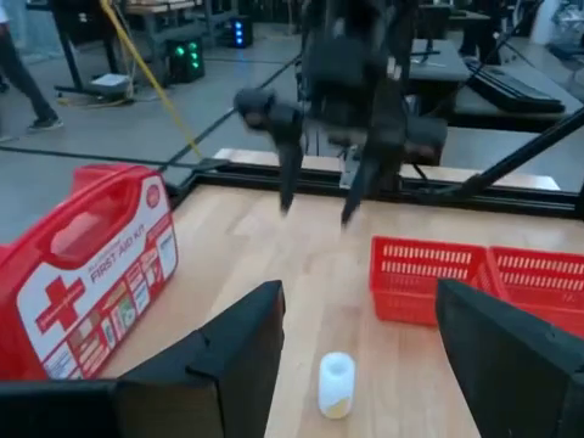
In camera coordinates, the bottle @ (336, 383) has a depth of 34.9 centimeters.
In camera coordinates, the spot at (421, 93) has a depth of 97.9 centimeters.
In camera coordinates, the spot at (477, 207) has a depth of 68.5 centimeters.
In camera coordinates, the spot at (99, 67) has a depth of 453.2 centimeters.
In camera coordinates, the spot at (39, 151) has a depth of 305.3 centimeters.
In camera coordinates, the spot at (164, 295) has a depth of 52.9 centimeters.
